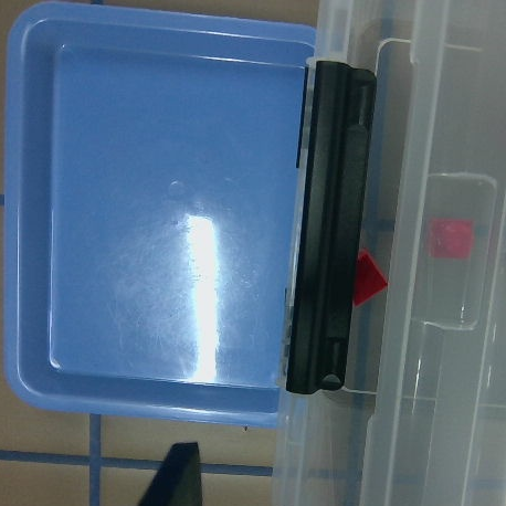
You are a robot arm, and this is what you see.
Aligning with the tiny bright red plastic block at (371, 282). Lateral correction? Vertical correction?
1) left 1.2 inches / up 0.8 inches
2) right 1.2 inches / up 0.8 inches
2) right 1.2 inches / up 0.8 inches

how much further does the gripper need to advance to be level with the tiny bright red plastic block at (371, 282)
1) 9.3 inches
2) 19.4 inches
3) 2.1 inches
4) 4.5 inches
1) 9.3 inches

